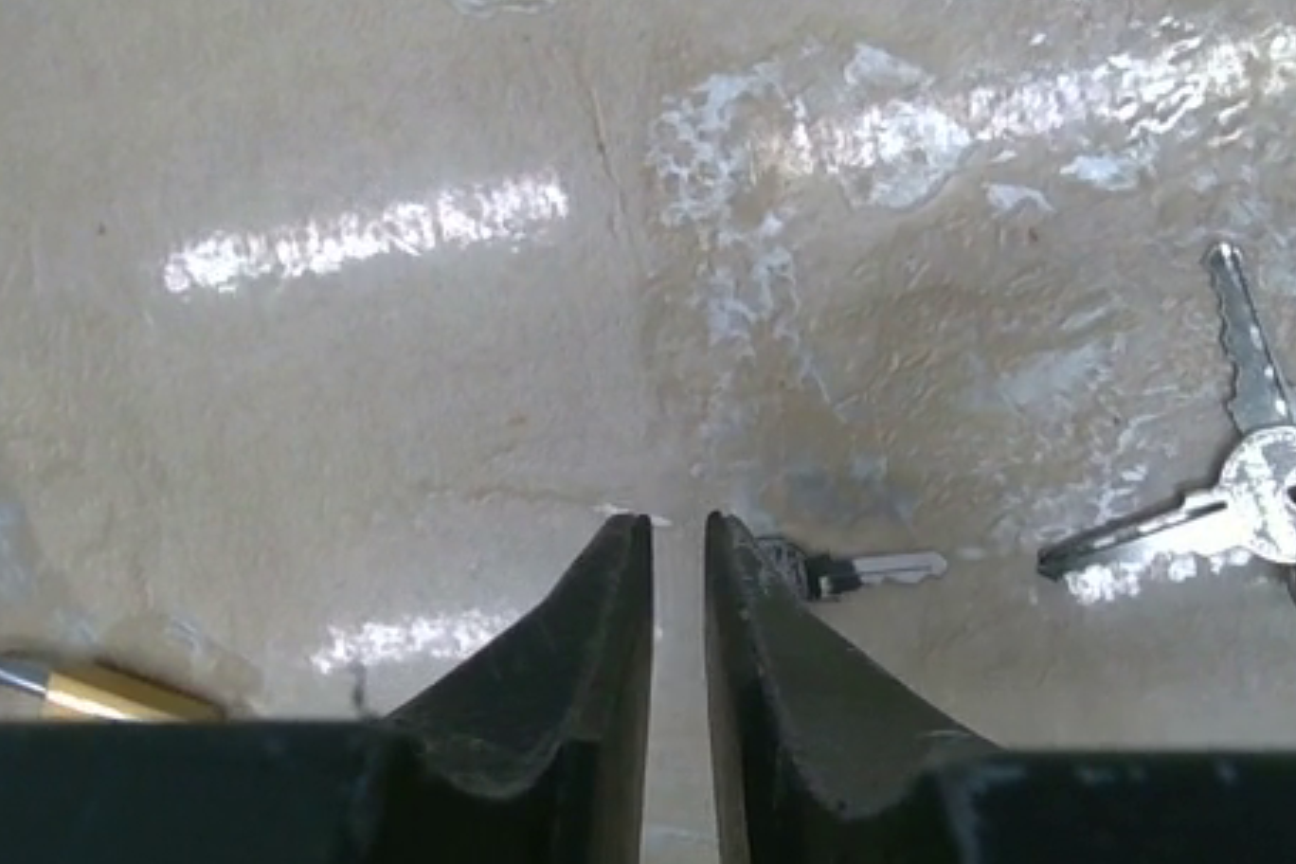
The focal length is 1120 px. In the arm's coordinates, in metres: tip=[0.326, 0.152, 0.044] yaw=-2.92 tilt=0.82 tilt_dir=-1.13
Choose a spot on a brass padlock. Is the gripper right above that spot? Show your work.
Brass padlock: pixel (83, 689)
Spot straight below the gripper: (723, 502)
Error right in the picture ≈ -0.116 m
Error up in the picture ≈ -0.037 m
Picture right, in the arm's axes = (cos(yaw), sin(yaw)) = (cos(-2.92), sin(-2.92)) = (-0.976, -0.220)
Picture up, in the arm's axes = (-sin(yaw), cos(yaw)) = (0.220, -0.976)
Move = error right × picture right + error up × picture up = -0.116 × (-0.976, -0.220) + (-0.037) × (0.220, -0.976) = (0.105, 0.062) m
Target = tip + move = (0.326, 0.152) + (0.105, 0.062) = (0.431, 0.214) m
Distance to move = √(0.105² + 0.062²) = 0.122 m
Lined up (within 0.02 m)? 0.122 ≥ 0.02, so no
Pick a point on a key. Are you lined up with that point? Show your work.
Key: pixel (1246, 510)
Spot straight below the gripper: (723, 502)
Error right in the picture ≈ 0.078 m
Error up in the picture ≈ 0.001 m
Picture right, in the arm's axes = (cos(yaw), sin(yaw)) = (cos(-2.92), sin(-2.92)) = (-0.976, -0.220)
Picture up, in the arm's axes = (-sin(yaw), cos(yaw)) = (0.220, -0.976)
Move = error right × picture right + error up × picture up = 0.078 × (-0.976, -0.220) + 0.001 × (0.220, -0.976) = (-0.076, -0.018) m
Target = tip + move = (0.326, 0.152) + (-0.076, -0.018) = (0.250, 0.134) m
Distance to move = √((-0.076)² + (-0.018)²) = 0.078 m
Lined up (within 0.02 m)? 0.078 ≥ 0.02, so no
